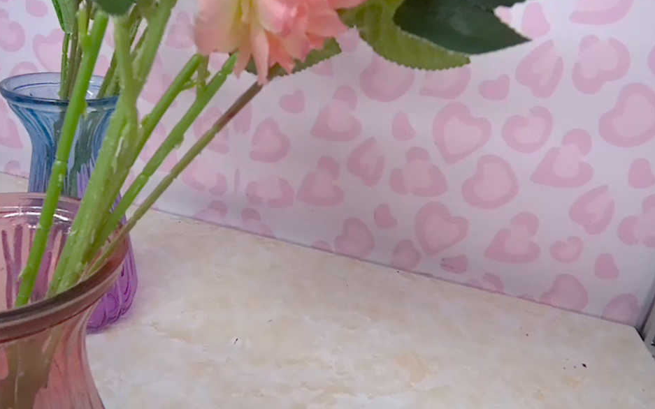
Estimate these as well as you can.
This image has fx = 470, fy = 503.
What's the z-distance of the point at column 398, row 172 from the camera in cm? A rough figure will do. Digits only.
65
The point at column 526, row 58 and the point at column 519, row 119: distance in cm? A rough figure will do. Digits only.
7
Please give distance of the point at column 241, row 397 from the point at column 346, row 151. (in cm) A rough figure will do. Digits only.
34
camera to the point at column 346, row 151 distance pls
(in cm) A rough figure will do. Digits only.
66
